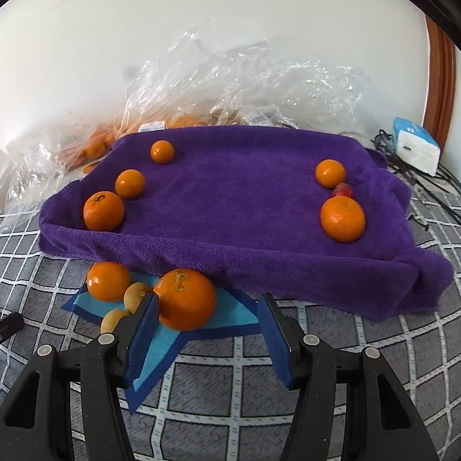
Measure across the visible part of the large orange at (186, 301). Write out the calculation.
Physical span ≈ 3.8 cm
Edge pixels: (179, 269), (193, 330)
Apparent span = √((193 - 179)² + (330 - 269)²) = 63 px
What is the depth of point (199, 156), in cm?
27.5
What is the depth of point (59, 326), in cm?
14.2
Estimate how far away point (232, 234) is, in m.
0.18
